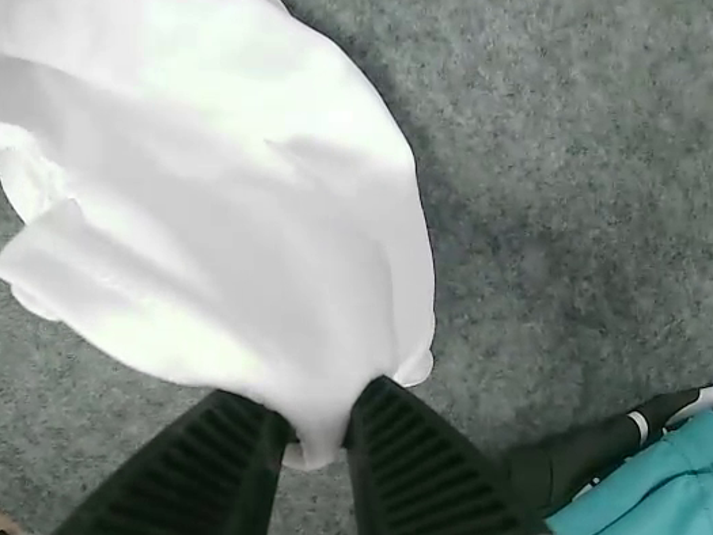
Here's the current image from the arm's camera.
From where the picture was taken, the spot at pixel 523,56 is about 24.7 cm away.
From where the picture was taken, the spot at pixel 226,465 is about 9.7 cm away.
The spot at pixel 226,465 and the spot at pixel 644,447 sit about 24.9 cm from each other.
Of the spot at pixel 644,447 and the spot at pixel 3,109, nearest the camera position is the spot at pixel 3,109.
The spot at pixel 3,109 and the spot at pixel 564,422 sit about 25.9 cm from each other.
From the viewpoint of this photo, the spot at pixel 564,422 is 28.9 cm away.
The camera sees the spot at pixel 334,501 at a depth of 28.2 cm.
